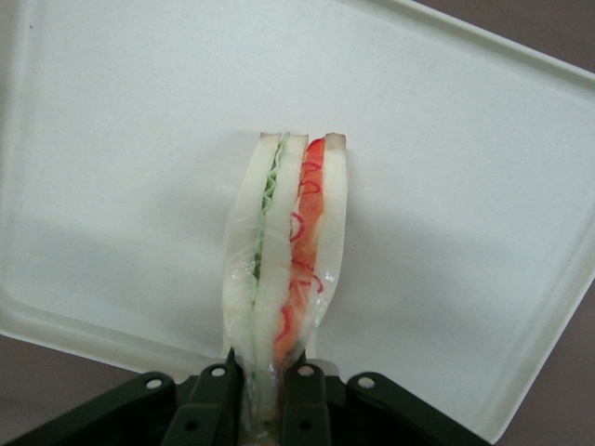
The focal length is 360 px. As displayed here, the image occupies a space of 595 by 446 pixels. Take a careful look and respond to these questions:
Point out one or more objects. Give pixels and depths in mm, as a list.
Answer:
- sandwich [285,252]: 139 mm
- tray [140,186]: 221 mm

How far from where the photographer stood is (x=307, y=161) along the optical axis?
0.17 m

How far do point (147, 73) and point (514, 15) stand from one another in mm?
209

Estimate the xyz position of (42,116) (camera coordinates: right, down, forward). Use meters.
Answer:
(-0.151, -0.065, 0.210)

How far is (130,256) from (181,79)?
11.5 centimetres

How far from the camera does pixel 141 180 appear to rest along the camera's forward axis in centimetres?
22.0

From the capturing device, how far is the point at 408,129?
0.21 meters

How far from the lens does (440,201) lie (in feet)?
0.74

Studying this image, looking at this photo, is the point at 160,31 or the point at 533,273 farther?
the point at 533,273

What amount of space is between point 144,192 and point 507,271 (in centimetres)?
23.9

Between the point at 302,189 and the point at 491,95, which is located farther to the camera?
the point at 491,95

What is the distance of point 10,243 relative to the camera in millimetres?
229

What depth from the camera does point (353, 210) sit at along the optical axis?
0.740ft

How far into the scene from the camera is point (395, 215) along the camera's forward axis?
0.743ft

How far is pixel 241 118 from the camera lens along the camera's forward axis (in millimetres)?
211

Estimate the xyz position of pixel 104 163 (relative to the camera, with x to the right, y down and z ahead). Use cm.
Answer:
(-11.8, -3.9, 21.7)

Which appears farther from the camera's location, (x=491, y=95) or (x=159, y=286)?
(x=159, y=286)

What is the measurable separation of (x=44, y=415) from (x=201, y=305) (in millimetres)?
151
